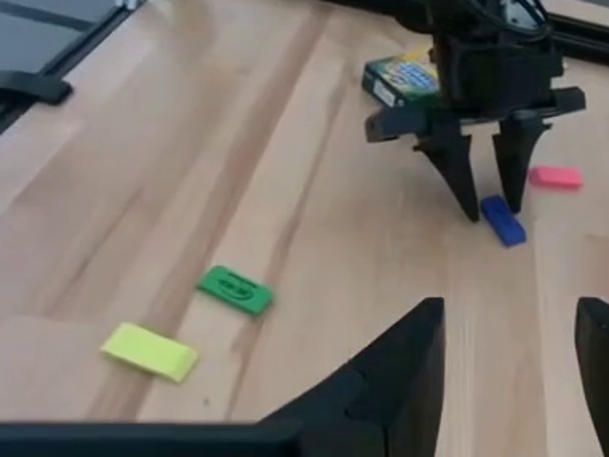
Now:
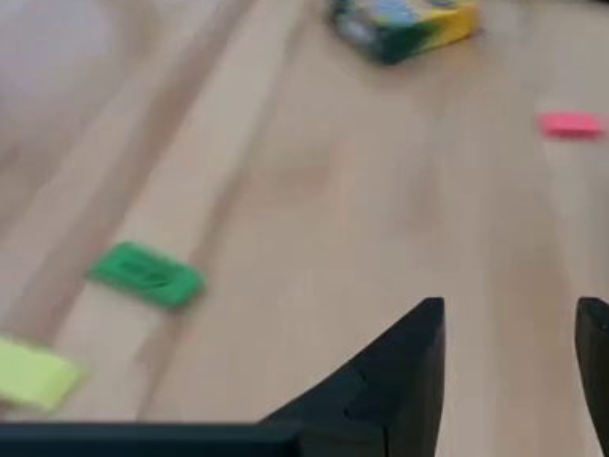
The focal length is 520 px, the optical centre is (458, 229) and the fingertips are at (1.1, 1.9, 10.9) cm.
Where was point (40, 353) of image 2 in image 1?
[171, 342]
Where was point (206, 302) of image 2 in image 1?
[278, 311]
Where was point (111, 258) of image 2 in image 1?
[209, 277]
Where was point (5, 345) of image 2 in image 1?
[149, 334]
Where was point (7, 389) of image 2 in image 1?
[152, 365]
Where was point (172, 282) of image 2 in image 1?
[253, 296]
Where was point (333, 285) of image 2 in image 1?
[367, 301]
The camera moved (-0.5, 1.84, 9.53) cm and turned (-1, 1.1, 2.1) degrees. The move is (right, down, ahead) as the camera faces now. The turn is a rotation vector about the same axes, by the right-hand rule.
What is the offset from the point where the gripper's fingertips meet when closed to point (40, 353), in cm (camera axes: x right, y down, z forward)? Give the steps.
Match in image 1: (171, 342)
Lens distortion: small
Without the rotation = (171, 342) rotated by (1, -1.1, -2.1) degrees = (163, 344)
Shift in x = 163 - 40 = 123 px
Pixels from centre = 163 - 458 = -295 px
Depth = (focal length × move right - pixels from centre × move ahead) / shift = (520 × (-0.5) - (-295) × 9.53) / 123 = (-260 - (-2811.35)) / 123 = 2551.35 / 123 = 20.7 cm
Right of the camera ≈ -16.9 cm
Down from the camera ≈ 5.0 cm
Offset = (right, down, depth) - fingertips = (-16.9, 5.0, 20.7) - (1.1, 1.9, 10.9) = (-18.0, 3.1, 9.8) cm
Would closing now pinch that exact spot? no
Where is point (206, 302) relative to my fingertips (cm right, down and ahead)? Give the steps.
Match in image 1: (278, 311)
Lens distortion: small
Without the rotation = (278, 311) rotated by (1, -1.1, -2.1) degrees = (270, 309)
Shift in x = 270 - 206 = 64 px
Pixels from centre = 270 - 458 = -188 px
Depth = (focal length × move right - pixels from centre × move ahead) / shift = (520 × (-0.5) - (-188) × 9.53) / 64 = (-260 - (-1791.64)) / 64 = 1531.64 / 64 = 23.9 cm
Right of the camera = (x - centre x) × depth / focal length = (206 - 458) × 23.9 / 520 = -11.6 cm
Down from the camera = (y - centre y) × depth / focal length = (302 - 229) × 23.9 / 520 = 3.4 cm
Offset = (right, down, depth) - fingertips = (-11.6, 3.4, 23.9) - (1.1, 1.9, 10.9) = (-12.7, 1.5, 13.0) cm
Would closing now pinch that exact spot? no
